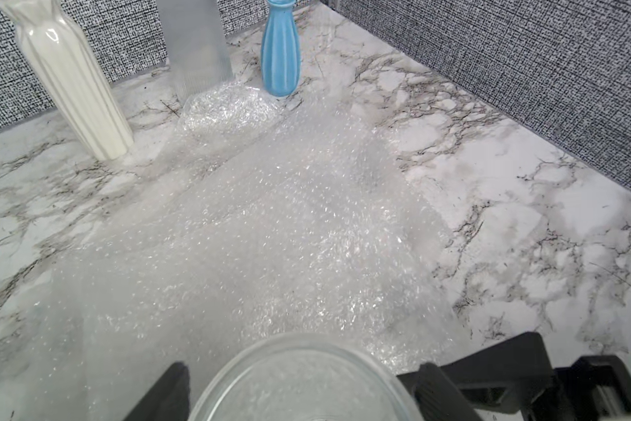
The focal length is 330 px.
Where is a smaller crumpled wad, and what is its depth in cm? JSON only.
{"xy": [228, 110], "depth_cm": 46.9}
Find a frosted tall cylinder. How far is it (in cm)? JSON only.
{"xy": [186, 7], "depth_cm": 39.2}
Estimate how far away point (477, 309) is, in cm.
32.2
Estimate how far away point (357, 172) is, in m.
0.410
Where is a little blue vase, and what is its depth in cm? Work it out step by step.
Pixel: (279, 46)
Endpoints: (262, 43), (299, 43)
Apparent size = 299 - 262 = 37 px
Real size: about 5.2 cm
Distance from the camera = focal length * real size / apparent size = 330 * 5.2 / 37 = 46.4 cm
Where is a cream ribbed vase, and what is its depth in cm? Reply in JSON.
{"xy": [66, 63], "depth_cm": 32.6}
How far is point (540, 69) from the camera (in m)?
0.479
